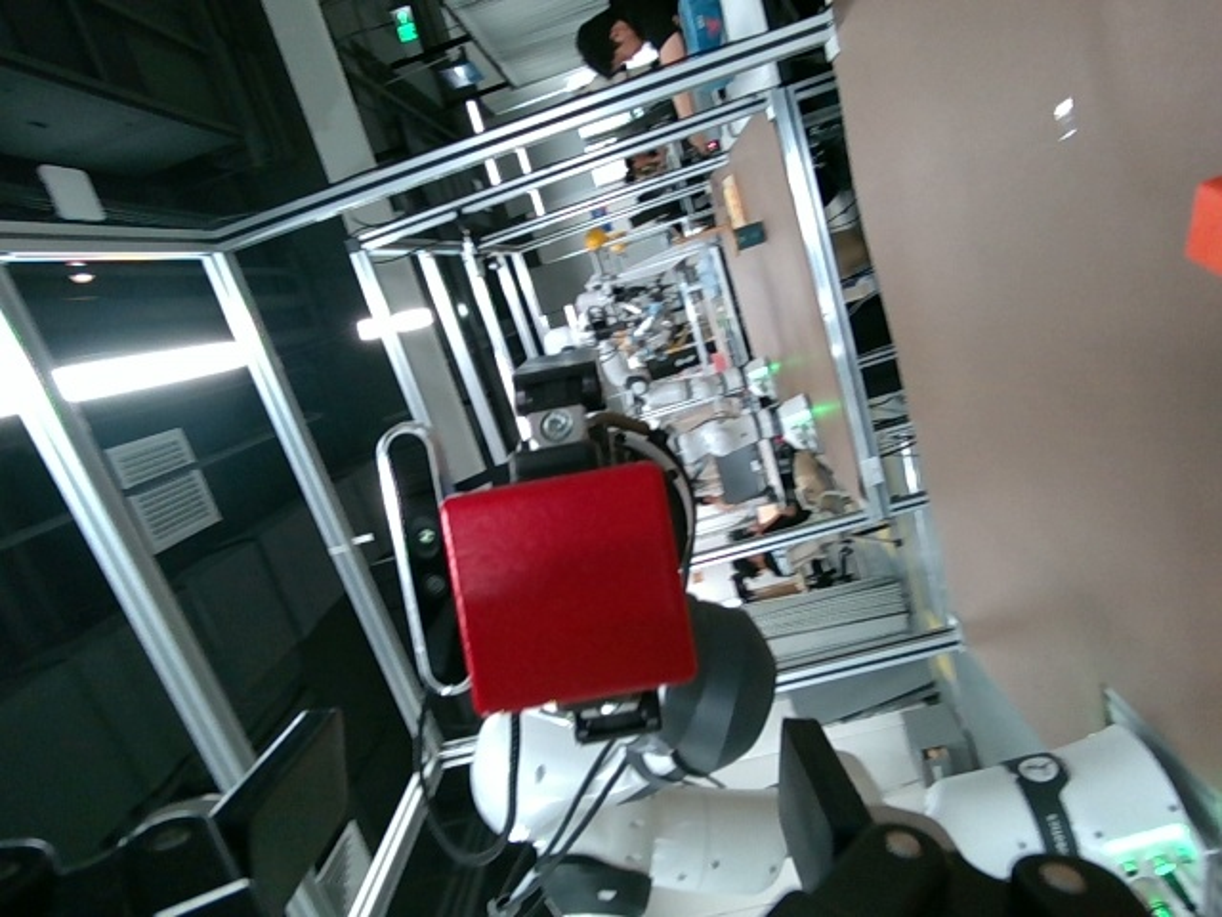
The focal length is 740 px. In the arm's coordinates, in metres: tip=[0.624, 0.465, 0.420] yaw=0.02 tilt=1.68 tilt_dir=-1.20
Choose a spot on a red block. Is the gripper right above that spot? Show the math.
Red block: pixel (566, 577)
Where the gripper would land: (655, 709)
Error right in the picture ≈ -0.029 m
Error up in the picture ≈ -0.015 m (measured parallel to the ground, though from here the point appears above the landing spot)
Picture right, in the arm's axes = (cos(yaw), sin(yaw)) = (cos(0.02), sin(0.02)) = (1.000, 0.020)
Picture up, in the arm's axes = (-sin(yaw), cos(yaw)) = (-0.020, 1.000)
Move = error right × picture right + error up × picture up = -0.029 × (1.000, 0.020) + (-0.015) × (-0.020, 1.000) = (-0.029, -0.016) m
Goal = tip + move = (0.624, 0.465) + (-0.029, -0.016) = (0.595, 0.449) m
Distance to move = √((-0.029)² + (-0.016)²) = 0.033 m
Lined up (within 0.02 m)? 0.033 ≥ 0.02, so no
